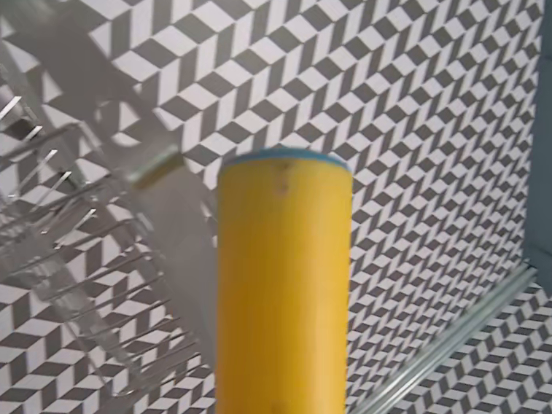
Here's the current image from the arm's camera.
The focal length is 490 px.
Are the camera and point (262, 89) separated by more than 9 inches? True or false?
True
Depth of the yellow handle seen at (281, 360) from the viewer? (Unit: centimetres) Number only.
7.5
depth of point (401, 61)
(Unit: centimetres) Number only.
58.7
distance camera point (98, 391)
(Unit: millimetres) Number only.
545
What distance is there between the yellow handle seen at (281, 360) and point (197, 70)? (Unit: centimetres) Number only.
41.0
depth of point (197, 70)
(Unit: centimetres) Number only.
45.4
